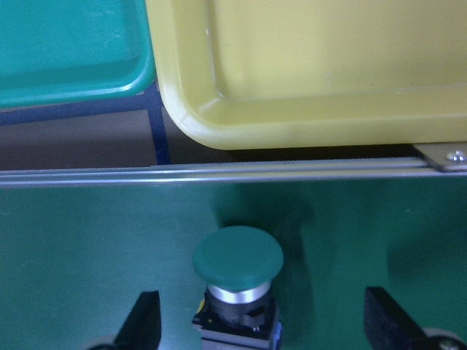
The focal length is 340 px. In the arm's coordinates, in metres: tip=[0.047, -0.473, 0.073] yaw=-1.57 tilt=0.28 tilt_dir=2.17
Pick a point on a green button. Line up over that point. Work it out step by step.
Green button: pixel (237, 258)
Where the gripper would land: (259, 297)
Offset right in the picture ≈ -0.007 m
Offset up in the picture ≈ 0.025 m
Picture right, in the arm's axes = (cos(yaw), sin(yaw)) = (cos(-1.57), sin(-1.57)) = (0.001, -1.000)
Picture up, in the arm's axes = (-sin(yaw), cos(yaw)) = (1.000, 0.001)
Move = offset right × picture right + offset up × picture up = -0.007 × (0.001, -1.000) + 0.025 × (1.000, 0.001) = (0.025, 0.007) m
New position = tip + move = (0.047, -0.473) + (0.025, 0.007) = (0.072, -0.466) m
Length of the move = √(0.025² + 0.007²) = 0.026 m
Lined up before the move (within 0.02 m)? 0.026 ≥ 0.02, so no
